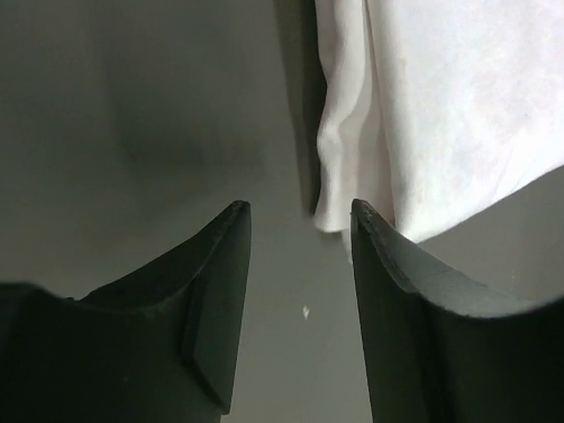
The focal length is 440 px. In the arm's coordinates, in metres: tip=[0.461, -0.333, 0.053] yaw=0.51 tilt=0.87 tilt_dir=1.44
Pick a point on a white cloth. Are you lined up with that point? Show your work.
White cloth: at (484, 8)
Where the gripper would land if it went straight down: (260, 191)
Gap right in the picture: about 0.091 m
Gap up in the picture: about 0.071 m
Picture right, in the arm's axes = (cos(yaw), sin(yaw)) = (cos(0.51), sin(0.51)) = (0.873, 0.488)
Picture up, in the arm's axes = (-sin(yaw), cos(yaw)) = (-0.488, 0.873)
Move = gap right * picture right + gap up * picture up = 0.091 * (0.873, 0.488) + 0.071 * (-0.488, 0.873) = (0.045, 0.106) m
New position = tip + move = (0.461, -0.333) + (0.045, 0.106) = (0.506, -0.227) m
Distance to move = sqrt(0.045^2 + 0.106^2) = 0.115 m
Lined up (within 0.02 m)? 0.115 >= 0.02, so no
